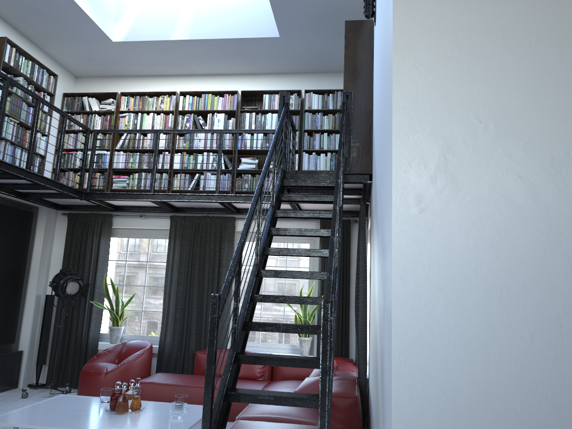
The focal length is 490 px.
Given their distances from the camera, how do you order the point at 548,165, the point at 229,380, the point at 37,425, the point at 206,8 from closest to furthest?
1. the point at 548,165
2. the point at 229,380
3. the point at 37,425
4. the point at 206,8

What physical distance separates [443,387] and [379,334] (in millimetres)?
1073

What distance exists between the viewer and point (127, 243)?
7184 millimetres

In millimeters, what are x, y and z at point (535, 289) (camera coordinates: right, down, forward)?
(955, 363, 1892)

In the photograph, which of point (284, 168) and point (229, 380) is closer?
point (229, 380)

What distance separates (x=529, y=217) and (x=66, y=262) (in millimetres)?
6497

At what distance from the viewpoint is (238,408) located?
17.5 feet

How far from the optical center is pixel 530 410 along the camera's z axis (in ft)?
5.94

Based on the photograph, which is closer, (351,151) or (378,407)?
(378,407)

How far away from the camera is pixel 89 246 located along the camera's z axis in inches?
274

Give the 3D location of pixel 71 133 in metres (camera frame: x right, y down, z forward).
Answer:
(-3.12, -0.89, 7.21)

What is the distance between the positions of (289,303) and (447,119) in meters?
1.73

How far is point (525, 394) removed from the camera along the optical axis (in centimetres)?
182

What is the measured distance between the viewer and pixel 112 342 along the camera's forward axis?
6713 millimetres

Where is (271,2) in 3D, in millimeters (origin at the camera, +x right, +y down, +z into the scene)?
(-164, -2127, 5478)

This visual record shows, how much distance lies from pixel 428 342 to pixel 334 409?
7.89 feet

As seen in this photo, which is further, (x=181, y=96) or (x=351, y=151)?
(x=181, y=96)

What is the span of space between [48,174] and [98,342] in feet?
8.06

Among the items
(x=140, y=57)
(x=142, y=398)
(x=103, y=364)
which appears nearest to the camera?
(x=142, y=398)

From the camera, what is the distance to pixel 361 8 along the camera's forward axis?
18.1 ft

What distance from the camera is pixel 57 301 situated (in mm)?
6918

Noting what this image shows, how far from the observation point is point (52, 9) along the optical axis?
5.83 meters

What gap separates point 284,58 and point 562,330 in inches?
219
